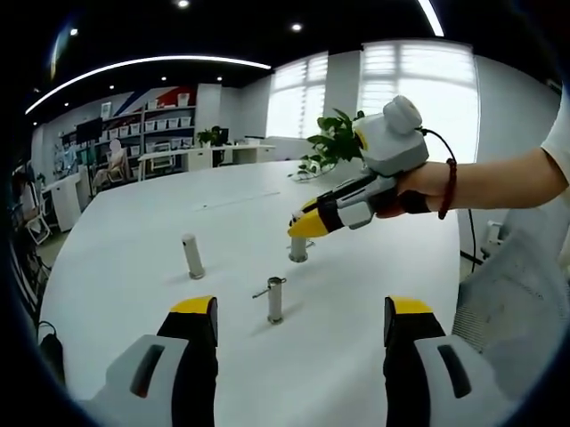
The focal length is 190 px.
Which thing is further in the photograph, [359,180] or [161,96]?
[161,96]

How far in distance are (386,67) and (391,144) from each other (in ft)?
9.51

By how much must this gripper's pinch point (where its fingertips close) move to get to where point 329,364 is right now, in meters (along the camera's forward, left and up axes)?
(0.026, -0.028, -0.086)

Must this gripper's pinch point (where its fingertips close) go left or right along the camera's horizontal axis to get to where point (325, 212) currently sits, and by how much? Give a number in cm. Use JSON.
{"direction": "right", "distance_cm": 2.6}

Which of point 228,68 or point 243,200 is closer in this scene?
point 243,200

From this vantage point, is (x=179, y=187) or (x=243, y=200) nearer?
(x=243, y=200)

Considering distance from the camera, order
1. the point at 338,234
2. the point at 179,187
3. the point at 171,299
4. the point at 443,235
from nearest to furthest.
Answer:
the point at 171,299 → the point at 338,234 → the point at 443,235 → the point at 179,187

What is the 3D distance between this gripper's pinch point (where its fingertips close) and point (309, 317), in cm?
10.3

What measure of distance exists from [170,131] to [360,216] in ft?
17.30

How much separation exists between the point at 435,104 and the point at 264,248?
8.442ft

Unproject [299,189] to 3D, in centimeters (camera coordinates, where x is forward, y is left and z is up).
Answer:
(69.4, -0.7, 10.4)

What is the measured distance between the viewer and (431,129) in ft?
5.55

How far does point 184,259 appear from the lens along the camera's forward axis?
0.874 feet

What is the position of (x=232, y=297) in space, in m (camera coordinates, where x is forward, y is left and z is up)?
(0.214, 0.082, -0.102)

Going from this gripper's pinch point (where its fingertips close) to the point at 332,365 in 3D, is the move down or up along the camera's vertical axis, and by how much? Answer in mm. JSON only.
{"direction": "down", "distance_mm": 87}

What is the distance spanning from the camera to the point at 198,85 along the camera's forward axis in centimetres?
372.6

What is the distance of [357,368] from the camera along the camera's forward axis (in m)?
0.14

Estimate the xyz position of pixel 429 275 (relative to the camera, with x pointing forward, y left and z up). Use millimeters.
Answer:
(269, -239, -106)

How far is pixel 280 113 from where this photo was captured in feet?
12.20

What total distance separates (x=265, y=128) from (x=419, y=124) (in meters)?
4.60

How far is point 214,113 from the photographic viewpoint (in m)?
4.31

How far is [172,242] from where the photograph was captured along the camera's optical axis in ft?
0.99

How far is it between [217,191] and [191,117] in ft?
16.13

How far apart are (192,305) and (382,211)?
0.679ft

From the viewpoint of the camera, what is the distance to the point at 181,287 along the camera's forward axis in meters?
0.21

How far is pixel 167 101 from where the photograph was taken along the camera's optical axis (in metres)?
3.39

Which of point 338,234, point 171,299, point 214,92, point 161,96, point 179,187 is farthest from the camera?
point 214,92
